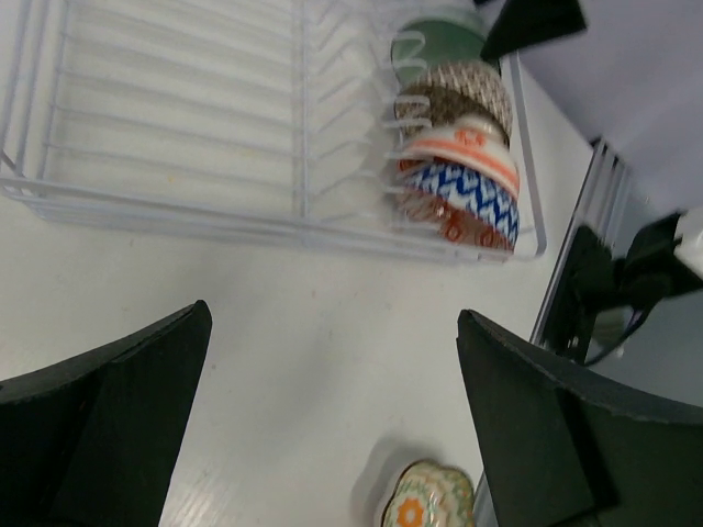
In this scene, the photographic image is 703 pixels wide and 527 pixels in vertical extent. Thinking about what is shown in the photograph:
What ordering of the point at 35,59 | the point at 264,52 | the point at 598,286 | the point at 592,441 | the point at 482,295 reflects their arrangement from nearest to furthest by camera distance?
the point at 592,441
the point at 35,59
the point at 264,52
the point at 482,295
the point at 598,286

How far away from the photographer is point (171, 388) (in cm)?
11.9

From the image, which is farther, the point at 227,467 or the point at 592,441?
the point at 227,467

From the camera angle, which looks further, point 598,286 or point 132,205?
point 598,286

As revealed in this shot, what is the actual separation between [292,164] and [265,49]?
0.391 ft

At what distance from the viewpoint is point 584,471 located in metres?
0.068

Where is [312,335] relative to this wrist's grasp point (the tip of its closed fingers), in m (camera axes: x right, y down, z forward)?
(-0.026, 0.042, 0.222)

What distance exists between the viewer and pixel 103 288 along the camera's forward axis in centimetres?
30.2

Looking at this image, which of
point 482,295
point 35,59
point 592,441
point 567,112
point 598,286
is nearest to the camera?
point 592,441

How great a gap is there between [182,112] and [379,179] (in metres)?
0.197

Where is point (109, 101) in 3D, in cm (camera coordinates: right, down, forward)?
(-18.8, -12.9, 33.2)

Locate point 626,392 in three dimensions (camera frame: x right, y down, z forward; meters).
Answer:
(0.051, 0.023, 0.079)

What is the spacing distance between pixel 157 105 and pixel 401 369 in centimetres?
31.4

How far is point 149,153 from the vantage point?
339mm

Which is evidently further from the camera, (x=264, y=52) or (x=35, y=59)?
(x=264, y=52)

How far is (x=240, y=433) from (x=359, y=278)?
6.68 inches

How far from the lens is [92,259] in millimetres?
302

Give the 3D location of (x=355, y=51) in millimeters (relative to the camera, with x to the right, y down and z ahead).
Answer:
(6, -238, 473)

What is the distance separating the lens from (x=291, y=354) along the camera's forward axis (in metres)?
0.359

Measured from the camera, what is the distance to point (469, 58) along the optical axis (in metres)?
0.383

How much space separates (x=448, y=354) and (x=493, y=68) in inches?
10.80

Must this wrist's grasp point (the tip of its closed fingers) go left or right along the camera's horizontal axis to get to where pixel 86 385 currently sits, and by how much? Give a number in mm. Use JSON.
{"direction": "left", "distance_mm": 45}

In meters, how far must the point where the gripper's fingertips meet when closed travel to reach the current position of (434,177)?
0.224

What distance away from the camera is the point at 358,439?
0.370 metres

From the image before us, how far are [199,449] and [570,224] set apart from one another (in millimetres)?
550

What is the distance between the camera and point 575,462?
71mm

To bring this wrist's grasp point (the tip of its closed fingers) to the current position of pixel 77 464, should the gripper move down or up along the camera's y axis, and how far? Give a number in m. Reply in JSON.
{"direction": "down", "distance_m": 0.019}
